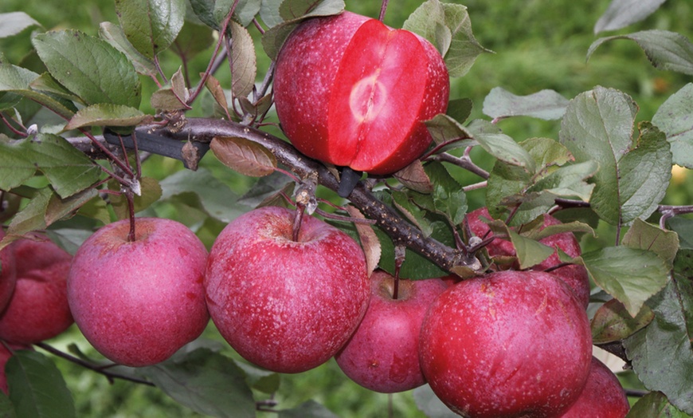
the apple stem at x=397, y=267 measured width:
0.3 cm
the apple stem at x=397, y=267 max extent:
2.5 cm
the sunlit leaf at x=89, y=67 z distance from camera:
48.3 cm
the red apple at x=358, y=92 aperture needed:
7.4 cm
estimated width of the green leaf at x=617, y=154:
4.0 cm
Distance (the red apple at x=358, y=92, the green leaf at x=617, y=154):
12.7 cm
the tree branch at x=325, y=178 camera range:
50.3 cm
